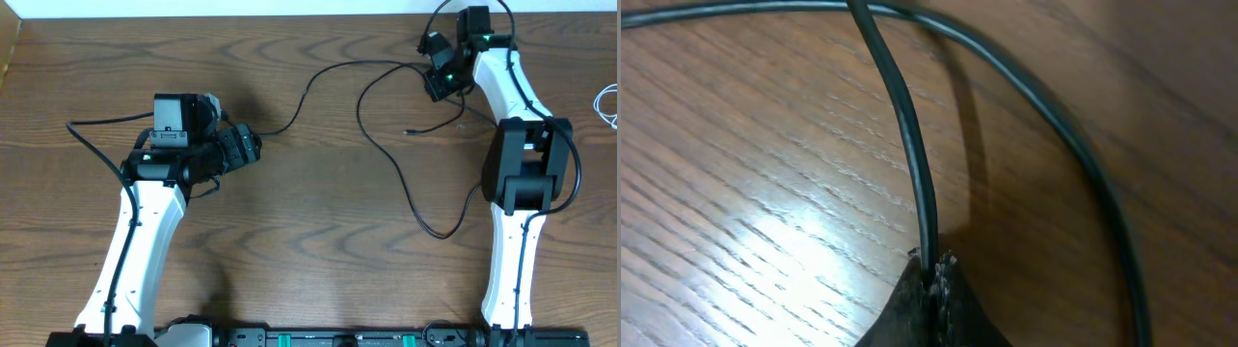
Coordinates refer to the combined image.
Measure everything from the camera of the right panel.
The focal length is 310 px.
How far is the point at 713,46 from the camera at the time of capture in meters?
0.101

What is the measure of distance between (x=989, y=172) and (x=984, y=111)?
0.019 meters

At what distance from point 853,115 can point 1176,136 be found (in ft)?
0.322

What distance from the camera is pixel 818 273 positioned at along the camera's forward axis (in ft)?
0.342

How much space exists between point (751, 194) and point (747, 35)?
5.2 centimetres

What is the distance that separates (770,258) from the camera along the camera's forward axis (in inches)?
4.14

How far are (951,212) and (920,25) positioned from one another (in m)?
0.059

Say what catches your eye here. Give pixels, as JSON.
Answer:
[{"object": "black cable", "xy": [909, 145]}]

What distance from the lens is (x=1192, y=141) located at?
92 millimetres

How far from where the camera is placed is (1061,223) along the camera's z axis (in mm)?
97

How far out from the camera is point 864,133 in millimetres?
99

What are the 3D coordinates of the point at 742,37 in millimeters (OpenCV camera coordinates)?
(-59, -43, 100)

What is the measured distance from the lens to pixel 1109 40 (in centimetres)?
9.2

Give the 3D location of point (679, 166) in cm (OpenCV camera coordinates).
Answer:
(-8.4, -0.2, 10.5)

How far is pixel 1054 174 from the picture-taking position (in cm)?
9.6
